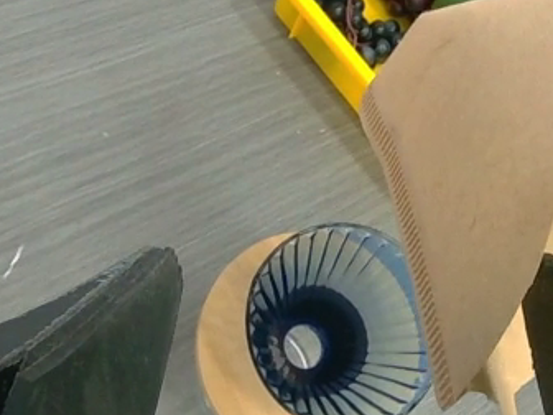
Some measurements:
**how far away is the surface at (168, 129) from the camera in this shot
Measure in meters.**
0.520 meters

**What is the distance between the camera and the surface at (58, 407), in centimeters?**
9.6 centimeters

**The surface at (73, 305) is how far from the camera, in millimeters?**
112 millimeters

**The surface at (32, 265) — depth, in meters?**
0.460 meters

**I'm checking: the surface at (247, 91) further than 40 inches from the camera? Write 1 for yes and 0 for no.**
0

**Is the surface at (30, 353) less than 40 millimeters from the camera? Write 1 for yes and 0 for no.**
0

